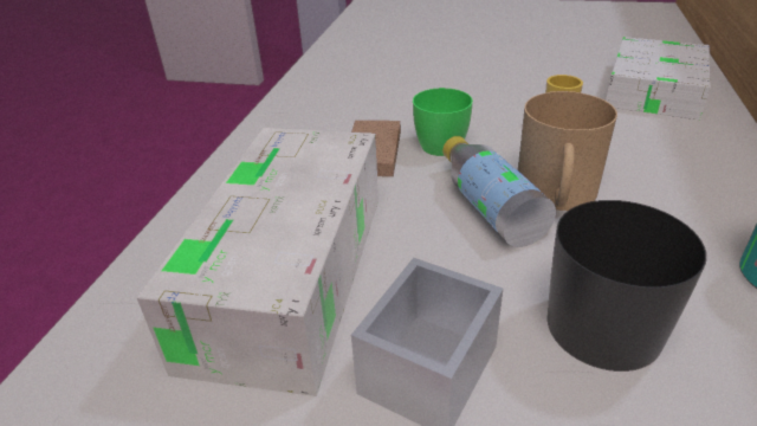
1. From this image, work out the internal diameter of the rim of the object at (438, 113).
Roughly 0.070 m.
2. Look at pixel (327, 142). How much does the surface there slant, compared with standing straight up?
Roughly 90 deg.
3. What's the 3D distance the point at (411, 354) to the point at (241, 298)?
Roughly 0.121 m.
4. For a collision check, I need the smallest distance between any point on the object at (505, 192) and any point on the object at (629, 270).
Roughly 0.065 m.
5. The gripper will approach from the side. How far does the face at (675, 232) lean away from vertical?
Roughly 2 deg.
